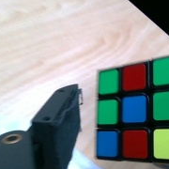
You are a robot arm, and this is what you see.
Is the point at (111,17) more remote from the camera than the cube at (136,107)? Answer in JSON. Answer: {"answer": true}
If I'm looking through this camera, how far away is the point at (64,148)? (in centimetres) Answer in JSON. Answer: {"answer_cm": 8.0}
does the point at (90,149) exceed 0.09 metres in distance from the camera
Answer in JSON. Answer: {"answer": true}
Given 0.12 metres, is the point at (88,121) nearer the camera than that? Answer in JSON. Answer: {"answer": false}
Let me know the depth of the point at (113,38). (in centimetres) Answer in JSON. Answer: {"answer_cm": 38.0}
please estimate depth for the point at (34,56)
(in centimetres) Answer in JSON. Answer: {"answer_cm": 28.1}
